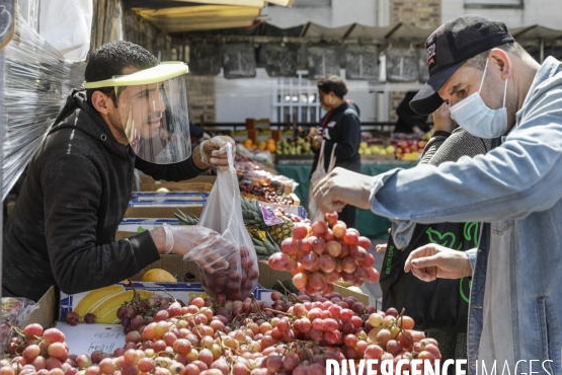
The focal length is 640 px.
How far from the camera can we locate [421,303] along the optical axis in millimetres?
3530

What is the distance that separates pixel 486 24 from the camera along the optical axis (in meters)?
1.92

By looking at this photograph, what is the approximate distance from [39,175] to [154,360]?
99 centimetres

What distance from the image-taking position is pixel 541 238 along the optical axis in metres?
1.81

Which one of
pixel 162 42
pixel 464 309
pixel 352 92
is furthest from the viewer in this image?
pixel 352 92

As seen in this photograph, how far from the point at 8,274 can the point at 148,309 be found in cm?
64

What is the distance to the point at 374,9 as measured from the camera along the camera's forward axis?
14009 millimetres

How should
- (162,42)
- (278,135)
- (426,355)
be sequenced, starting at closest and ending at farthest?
(426,355) < (162,42) < (278,135)

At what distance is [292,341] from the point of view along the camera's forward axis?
196cm

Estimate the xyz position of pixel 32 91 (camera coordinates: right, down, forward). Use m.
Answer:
(-1.03, -0.40, 2.67)

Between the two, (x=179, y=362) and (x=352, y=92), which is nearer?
(x=179, y=362)

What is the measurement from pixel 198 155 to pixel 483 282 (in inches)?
64.8

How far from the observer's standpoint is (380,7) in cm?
1379

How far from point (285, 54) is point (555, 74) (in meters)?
8.85

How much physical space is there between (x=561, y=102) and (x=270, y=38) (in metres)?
9.13

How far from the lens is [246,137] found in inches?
442

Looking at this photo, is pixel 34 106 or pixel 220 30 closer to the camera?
pixel 34 106

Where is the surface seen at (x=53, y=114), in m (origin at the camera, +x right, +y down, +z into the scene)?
(-1.05, -0.34, 2.98)

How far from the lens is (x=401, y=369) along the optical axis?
72.0 inches

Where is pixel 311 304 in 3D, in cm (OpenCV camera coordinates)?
(10, 38, 210)

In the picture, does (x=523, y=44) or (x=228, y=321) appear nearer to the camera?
(x=228, y=321)

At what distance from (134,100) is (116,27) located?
3.58 m

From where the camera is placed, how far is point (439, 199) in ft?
5.07
